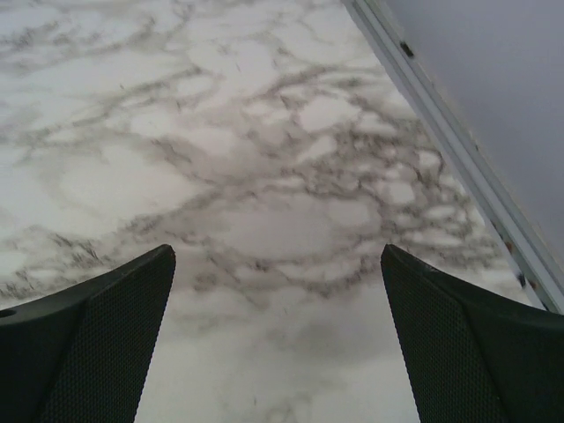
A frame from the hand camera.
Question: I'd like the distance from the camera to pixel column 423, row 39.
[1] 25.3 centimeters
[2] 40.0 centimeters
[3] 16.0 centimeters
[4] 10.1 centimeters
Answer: 2

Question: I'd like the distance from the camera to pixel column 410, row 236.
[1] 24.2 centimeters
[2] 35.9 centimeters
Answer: 1

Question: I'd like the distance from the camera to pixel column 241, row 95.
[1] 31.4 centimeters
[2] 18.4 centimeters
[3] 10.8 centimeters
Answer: 1

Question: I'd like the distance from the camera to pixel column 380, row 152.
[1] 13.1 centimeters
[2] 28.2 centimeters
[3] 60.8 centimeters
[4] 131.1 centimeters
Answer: 2

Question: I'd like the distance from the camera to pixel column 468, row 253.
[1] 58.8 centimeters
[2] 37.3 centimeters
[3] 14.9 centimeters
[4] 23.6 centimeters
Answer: 4

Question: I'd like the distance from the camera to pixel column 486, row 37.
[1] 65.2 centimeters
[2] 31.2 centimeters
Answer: 2

